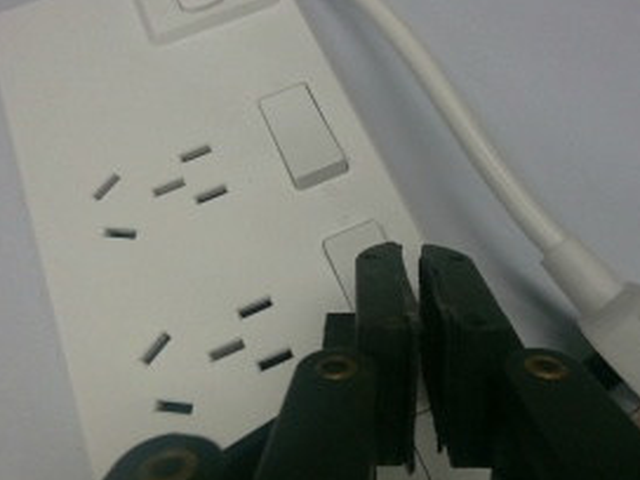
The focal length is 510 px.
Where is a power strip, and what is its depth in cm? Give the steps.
Location: (210, 191)
Endpoints: (38, 243), (381, 160)
Span in the image = √((381 − 38)² + (243 − 160)²) = 353 px
Actual span ≈ 8.5 cm
Depth = focal length × actual span / span in the image = 510 × 8.5 / 353 = 12.3 cm
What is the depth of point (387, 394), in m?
0.07
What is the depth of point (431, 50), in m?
0.17
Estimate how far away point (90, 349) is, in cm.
11.3
